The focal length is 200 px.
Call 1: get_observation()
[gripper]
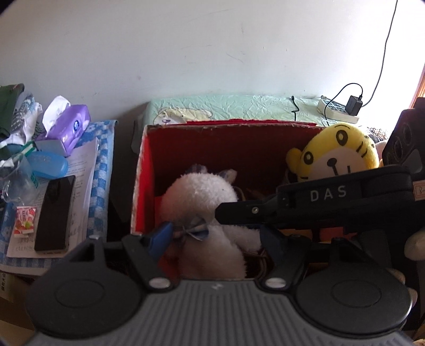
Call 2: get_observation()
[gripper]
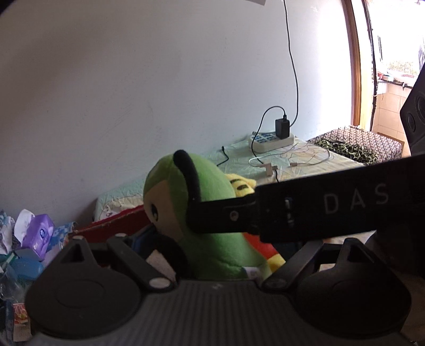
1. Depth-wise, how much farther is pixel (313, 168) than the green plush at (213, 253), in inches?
16.9
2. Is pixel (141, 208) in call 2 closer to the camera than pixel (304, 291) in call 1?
No
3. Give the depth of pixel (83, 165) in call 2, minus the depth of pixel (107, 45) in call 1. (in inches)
5.7
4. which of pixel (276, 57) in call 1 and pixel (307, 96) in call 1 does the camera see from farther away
pixel (307, 96) in call 1
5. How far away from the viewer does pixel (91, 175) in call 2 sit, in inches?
21.8
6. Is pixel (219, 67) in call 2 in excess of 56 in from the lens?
No
